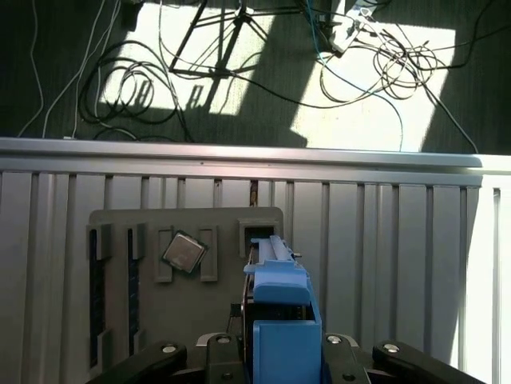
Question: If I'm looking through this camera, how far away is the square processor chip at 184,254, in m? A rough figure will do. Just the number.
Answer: 0.32

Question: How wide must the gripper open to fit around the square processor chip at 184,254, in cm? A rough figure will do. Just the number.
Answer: 3

